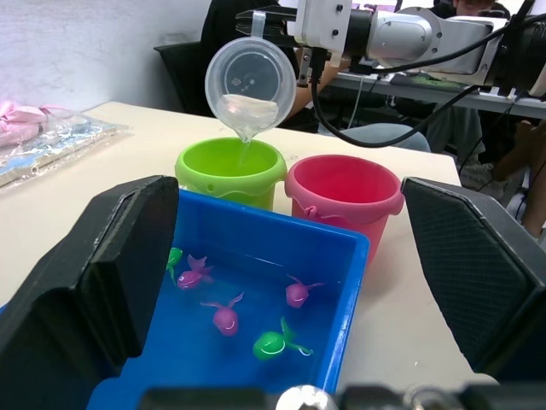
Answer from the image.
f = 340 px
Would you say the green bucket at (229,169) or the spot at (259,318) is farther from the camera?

green bucket at (229,169)

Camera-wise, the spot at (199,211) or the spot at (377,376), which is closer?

spot at (377,376)

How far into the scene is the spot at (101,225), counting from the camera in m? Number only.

0.064

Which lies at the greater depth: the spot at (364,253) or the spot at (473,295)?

spot at (364,253)

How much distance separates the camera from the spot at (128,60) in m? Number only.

0.860

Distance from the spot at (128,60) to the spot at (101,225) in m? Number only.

0.942

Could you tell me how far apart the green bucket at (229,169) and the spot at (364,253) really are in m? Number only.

0.195

